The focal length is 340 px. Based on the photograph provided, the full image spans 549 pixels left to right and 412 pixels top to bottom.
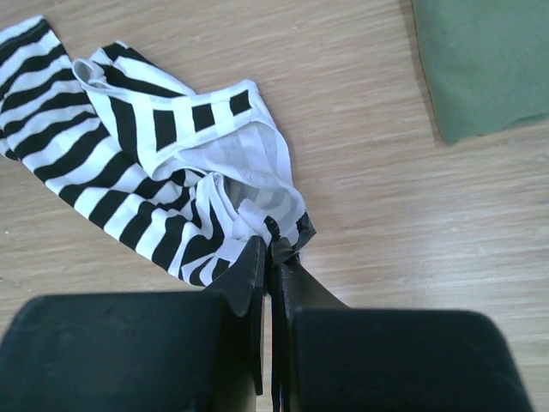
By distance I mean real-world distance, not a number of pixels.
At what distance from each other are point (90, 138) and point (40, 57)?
0.490 feet

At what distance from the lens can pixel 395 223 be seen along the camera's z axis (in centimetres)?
28.5

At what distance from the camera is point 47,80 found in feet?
1.23

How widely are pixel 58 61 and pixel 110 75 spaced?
4.96 inches

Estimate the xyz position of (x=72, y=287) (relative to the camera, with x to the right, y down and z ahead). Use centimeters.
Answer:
(-22.0, 8.9, 36.0)

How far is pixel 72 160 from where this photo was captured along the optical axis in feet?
1.06

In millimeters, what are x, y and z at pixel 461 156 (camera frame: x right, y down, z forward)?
(154, -41, 276)

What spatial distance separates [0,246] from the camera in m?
0.39

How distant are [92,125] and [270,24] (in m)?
0.20

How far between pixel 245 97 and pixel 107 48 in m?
0.15

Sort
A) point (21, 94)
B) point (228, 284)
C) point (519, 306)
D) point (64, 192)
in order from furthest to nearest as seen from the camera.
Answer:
point (21, 94) → point (64, 192) → point (519, 306) → point (228, 284)

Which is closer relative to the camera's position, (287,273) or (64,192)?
(287,273)

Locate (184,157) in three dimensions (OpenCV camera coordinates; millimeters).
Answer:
(-83, -44, 305)

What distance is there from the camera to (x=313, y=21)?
317 millimetres

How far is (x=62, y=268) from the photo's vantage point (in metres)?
0.36

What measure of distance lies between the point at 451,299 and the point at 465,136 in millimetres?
130

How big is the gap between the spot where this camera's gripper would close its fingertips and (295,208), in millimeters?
129

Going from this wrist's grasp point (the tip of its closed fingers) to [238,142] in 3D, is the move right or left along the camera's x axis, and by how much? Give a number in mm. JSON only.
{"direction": "left", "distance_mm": 32}

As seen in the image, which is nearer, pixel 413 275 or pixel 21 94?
pixel 413 275

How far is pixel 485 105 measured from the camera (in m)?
0.24

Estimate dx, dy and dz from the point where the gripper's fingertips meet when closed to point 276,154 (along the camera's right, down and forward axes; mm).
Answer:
(4, -63, 151)

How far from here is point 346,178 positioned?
0.30 metres

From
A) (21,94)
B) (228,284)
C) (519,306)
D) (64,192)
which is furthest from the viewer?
(21,94)

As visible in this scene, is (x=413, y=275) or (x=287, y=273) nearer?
(x=287, y=273)

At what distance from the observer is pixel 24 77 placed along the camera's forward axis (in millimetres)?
372

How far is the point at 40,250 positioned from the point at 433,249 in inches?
16.04

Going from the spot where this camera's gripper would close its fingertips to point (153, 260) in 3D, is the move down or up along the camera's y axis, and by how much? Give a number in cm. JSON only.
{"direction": "down", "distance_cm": 2.7}
